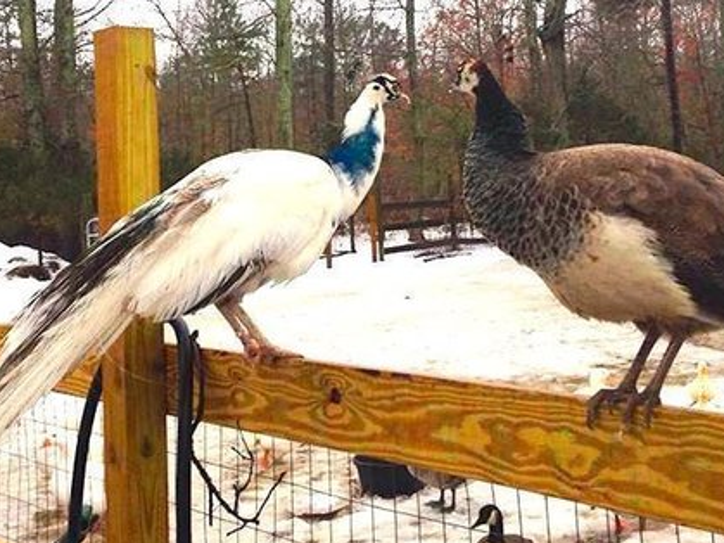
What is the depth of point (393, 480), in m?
5.10
